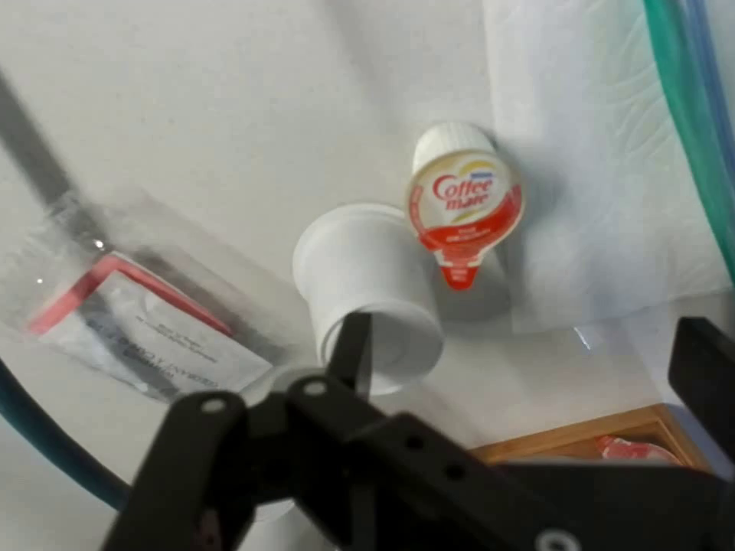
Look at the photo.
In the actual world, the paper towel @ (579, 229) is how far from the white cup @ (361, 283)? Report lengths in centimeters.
9.0

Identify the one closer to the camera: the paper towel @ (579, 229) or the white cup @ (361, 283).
white cup

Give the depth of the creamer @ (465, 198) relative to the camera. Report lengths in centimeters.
15.7

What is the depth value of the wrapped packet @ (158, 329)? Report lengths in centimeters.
19.5

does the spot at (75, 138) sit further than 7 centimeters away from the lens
Yes

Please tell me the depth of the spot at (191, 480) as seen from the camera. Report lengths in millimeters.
91

